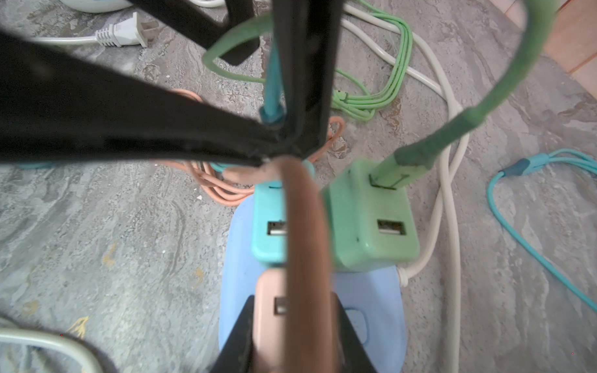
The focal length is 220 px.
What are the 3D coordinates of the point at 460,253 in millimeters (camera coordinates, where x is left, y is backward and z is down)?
(-118, -169, 46)

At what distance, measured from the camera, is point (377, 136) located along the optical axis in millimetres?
202

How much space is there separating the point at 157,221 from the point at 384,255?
5.92 inches

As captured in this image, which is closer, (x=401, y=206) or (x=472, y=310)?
(x=401, y=206)

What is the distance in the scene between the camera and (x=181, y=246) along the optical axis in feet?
0.485

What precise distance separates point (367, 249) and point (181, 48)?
0.253m

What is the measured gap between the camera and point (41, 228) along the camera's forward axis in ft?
0.462

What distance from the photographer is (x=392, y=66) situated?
0.240 meters

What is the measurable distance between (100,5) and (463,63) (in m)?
0.396

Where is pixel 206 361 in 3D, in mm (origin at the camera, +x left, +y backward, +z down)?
(54, -127, 96)

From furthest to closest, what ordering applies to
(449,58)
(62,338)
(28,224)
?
(449,58)
(28,224)
(62,338)

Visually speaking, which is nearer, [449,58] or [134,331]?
[134,331]

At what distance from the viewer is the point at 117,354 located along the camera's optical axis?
0.122 meters

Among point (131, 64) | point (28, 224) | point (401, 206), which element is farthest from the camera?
point (131, 64)

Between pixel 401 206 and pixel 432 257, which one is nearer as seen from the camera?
pixel 401 206

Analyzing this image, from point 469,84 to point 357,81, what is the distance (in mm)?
121

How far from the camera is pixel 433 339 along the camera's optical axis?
14.6cm

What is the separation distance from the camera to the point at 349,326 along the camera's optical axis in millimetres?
75

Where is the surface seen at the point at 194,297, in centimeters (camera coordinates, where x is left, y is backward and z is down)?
(6.7, -13.8, 6.7)

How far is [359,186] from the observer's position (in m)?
0.092

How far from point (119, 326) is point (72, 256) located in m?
0.056

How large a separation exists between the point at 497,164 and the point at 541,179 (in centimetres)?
3.6

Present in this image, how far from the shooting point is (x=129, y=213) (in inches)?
5.97
